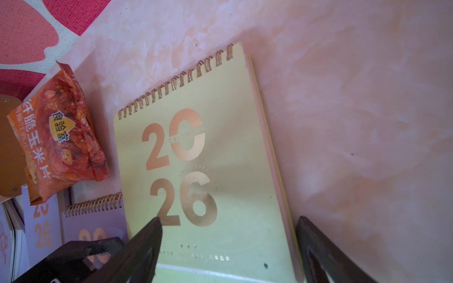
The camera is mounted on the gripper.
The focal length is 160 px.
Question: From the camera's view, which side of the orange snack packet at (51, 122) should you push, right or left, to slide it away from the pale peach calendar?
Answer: Right.

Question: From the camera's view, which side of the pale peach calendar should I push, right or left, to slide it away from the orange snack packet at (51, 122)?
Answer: Left.

